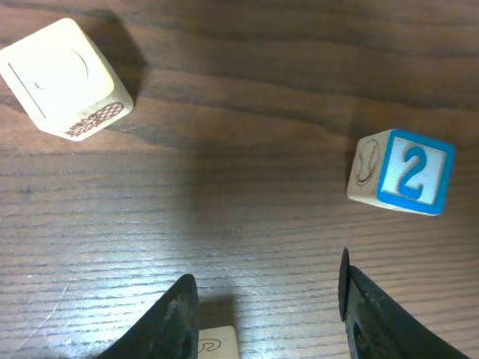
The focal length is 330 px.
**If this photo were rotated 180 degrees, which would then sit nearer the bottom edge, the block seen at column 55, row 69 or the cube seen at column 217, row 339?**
the block

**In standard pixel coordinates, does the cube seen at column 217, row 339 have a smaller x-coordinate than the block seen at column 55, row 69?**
no

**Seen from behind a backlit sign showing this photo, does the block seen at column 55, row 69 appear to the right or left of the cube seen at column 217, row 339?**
right

